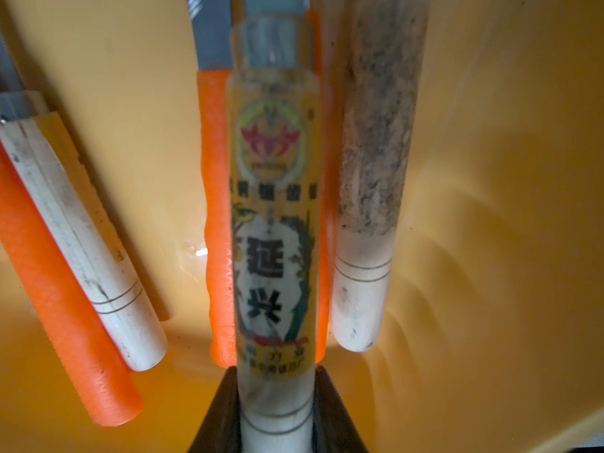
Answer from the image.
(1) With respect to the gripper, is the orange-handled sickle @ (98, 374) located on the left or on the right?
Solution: Left.
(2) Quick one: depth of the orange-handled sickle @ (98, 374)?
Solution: Roughly 0.133 m.
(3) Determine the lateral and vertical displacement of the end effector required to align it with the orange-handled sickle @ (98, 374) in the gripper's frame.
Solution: Left 0.090 m; down 0.033 m.
